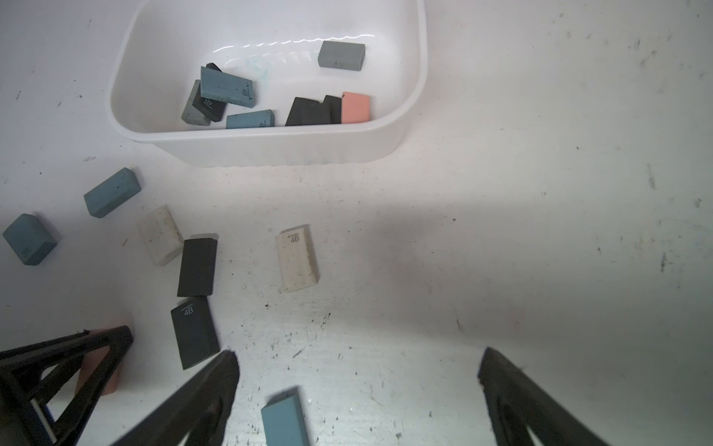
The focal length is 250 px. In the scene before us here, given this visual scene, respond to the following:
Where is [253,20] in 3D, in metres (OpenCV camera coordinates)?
(-0.106, -0.191, 0.255)

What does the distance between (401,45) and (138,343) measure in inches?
13.57

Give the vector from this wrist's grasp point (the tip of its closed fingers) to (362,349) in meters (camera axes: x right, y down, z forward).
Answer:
(0.003, 0.039, 0.092)

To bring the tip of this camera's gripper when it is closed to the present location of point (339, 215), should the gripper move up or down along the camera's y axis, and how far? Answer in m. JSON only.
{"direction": "up", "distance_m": 0.055}

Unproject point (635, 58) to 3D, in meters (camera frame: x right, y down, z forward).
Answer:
(0.260, -0.141, 0.232)

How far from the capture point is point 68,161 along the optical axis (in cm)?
26.5

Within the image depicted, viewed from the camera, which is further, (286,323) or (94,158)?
(94,158)

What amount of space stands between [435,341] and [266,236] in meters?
0.16

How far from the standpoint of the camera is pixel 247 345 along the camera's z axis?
0.645ft

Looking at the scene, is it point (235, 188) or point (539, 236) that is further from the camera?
point (235, 188)

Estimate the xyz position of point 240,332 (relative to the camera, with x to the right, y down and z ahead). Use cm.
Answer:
(-9.4, 8.3, 20.0)

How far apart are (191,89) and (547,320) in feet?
1.25

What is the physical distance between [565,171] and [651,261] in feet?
0.28

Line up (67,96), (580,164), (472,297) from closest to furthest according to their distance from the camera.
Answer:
(472,297) < (580,164) < (67,96)

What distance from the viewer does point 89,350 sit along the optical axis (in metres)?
0.17

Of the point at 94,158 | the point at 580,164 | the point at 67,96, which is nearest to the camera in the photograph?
the point at 580,164

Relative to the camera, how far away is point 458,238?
0.20m

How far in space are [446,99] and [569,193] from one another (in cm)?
13.0

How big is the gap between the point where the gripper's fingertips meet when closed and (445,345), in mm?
114

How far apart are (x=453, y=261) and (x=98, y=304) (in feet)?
1.00

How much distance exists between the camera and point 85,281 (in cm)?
22.6

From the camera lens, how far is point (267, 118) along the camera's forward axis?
23.8 centimetres

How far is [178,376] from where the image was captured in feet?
0.64

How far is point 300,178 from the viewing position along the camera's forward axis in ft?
0.76

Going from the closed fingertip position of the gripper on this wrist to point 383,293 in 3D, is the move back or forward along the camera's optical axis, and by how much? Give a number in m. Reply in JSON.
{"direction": "forward", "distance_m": 0.102}

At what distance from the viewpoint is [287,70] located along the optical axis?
266mm
